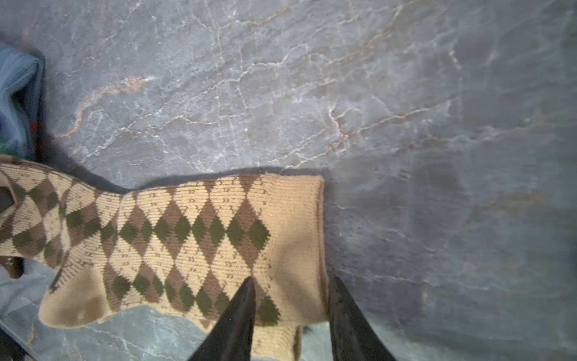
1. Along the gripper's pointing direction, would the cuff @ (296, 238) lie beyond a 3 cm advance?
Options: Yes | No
No
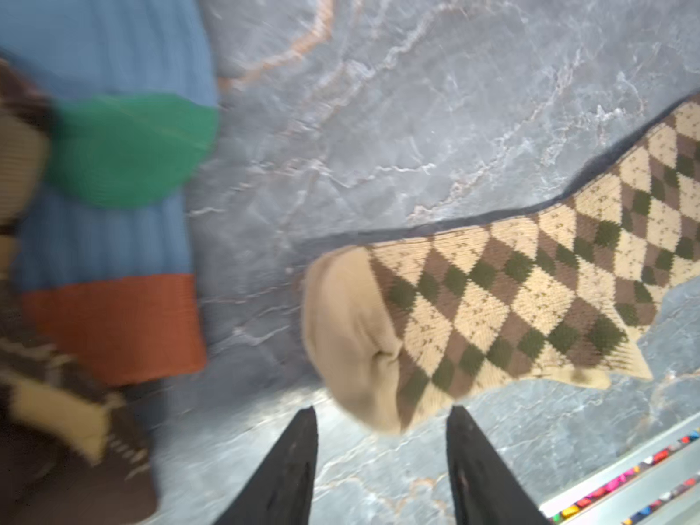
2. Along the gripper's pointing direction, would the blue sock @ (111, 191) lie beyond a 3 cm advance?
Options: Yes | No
Yes
